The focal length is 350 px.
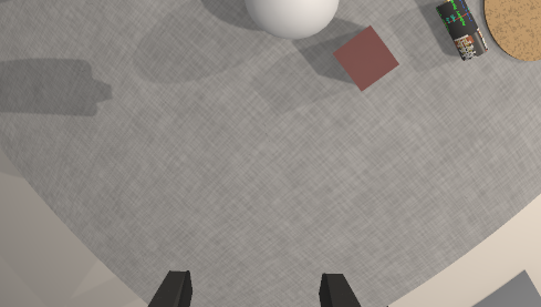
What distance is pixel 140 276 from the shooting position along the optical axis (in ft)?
1.408

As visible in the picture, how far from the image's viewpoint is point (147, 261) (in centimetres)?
41.6

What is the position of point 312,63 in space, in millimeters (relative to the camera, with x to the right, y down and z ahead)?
(37, -79, 299)

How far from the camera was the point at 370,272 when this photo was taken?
351 millimetres

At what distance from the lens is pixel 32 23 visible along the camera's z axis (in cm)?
34.5

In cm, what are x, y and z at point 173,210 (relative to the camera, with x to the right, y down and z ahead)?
(-10.9, 6.3, 38.0)

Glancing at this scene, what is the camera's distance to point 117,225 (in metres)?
0.409

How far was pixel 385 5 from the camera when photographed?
269 mm

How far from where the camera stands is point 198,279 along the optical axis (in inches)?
15.99

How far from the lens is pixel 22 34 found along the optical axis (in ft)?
1.157

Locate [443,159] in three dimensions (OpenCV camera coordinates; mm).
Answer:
(161, 3, 299)

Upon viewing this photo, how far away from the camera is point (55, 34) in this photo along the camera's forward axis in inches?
13.51
